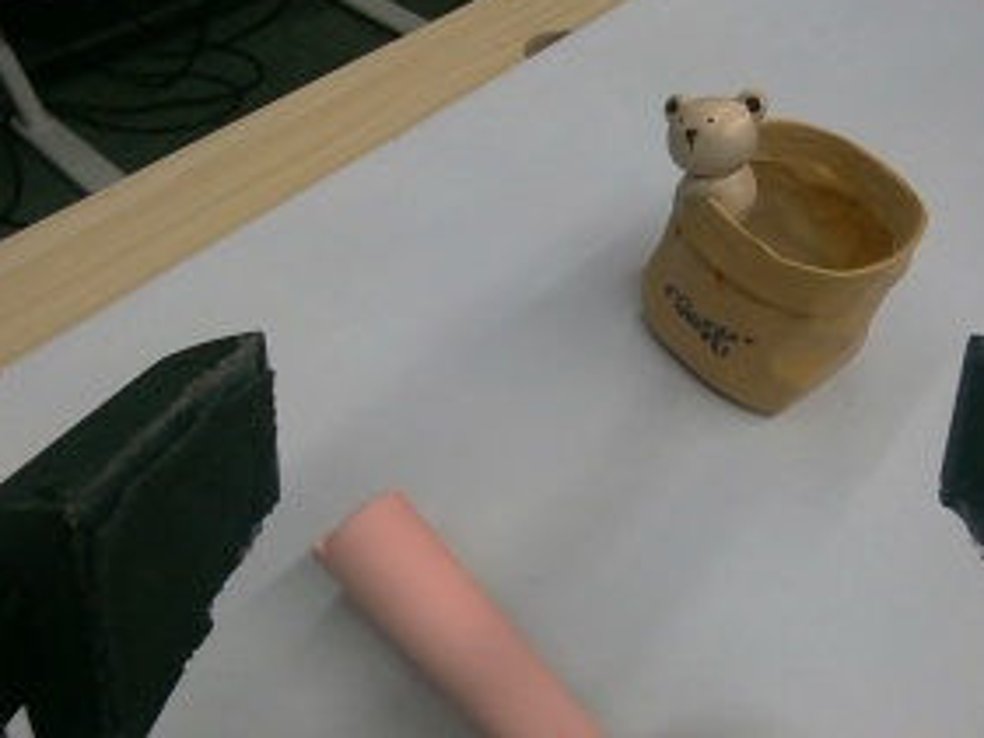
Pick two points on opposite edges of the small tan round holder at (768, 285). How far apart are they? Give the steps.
Real size ≈ 9.5 cm
Edge pixels: (684, 362), (880, 166)
Size in the image = √((880 − 684)² + (362 − 166)²) = 277 px
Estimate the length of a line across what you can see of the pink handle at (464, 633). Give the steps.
Real size ≈ 2.4 cm
Edge pixels: (425, 668), (496, 606)
Size in the image = √((496 − 425)² + (668 − 606)²) = 94 px
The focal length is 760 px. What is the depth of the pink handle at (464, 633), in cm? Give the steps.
Depth = focal length × real size / size in the image = 760 × 2.4 / 94 = 19.4 cm
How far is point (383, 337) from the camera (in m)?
0.30
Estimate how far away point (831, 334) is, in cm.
24.5
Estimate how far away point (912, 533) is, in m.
0.25
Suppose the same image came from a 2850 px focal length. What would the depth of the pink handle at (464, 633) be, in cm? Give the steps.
Depth = focal length × real size / size in the image = 2850 × 2.4 / 94 = 72.8 cm
